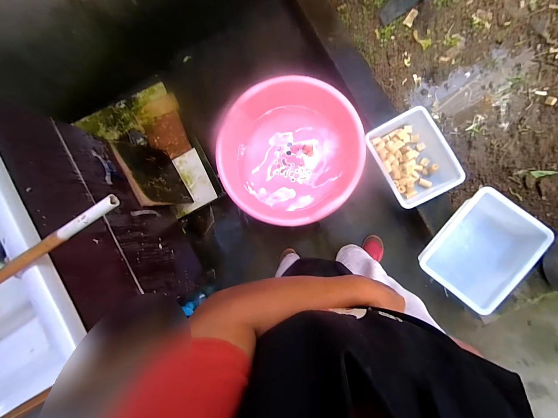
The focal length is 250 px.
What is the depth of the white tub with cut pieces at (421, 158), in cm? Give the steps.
Endpoints: (393, 118), (436, 196)
Real size ≈ 34.0 cm
Size in the image = √((436 − 393)² + (196 − 118)²) = 89 px
Depth = focal length × real size / size in the image = 250 × 34.0 / 89 = 95.5 cm
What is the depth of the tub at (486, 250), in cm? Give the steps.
Endpoints: (520, 208), (451, 292)
Real size ≈ 40.3 cm
Size in the image = √((520 − 451)² + (292 − 208)²) = 109 px
Depth = focal length × real size / size in the image = 250 × 40.3 / 109 = 92.4 cm
